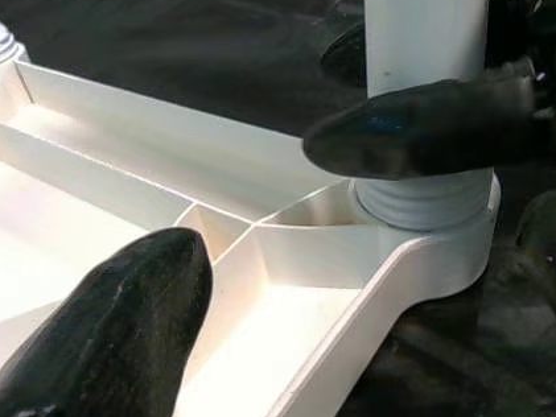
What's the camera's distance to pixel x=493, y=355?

Roughly 16.8 cm

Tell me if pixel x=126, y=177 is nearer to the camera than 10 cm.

No

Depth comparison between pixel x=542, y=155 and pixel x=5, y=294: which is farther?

Pixel x=5, y=294

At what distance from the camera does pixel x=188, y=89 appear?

Roughly 30.9 cm

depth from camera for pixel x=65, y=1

Roughly 44.4 cm

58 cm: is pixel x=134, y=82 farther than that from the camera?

No

